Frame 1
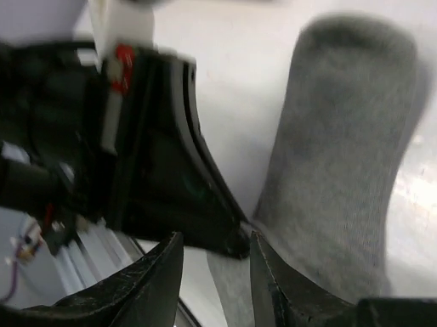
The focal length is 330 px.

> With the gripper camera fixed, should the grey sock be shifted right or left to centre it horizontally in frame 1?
Left.
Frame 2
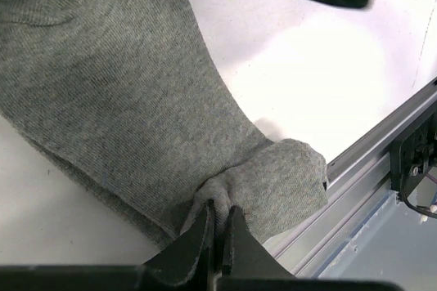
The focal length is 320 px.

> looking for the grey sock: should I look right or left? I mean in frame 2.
Left.
